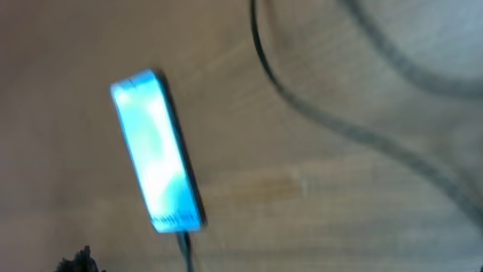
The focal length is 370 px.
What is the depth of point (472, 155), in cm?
24.2
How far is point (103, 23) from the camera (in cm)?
38.7
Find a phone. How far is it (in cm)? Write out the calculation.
Location: (141, 93)
Opposite edges: (135, 74), (182, 230)
Size in the image = sqrt((182 - 135)^2 + (230 - 74)^2) = 163 px
Actual size ≈ 16.3 cm
Distance = focal length * actual size / size in the image = 370 * 16.3 / 163 = 37.0 cm
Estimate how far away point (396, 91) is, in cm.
25.7
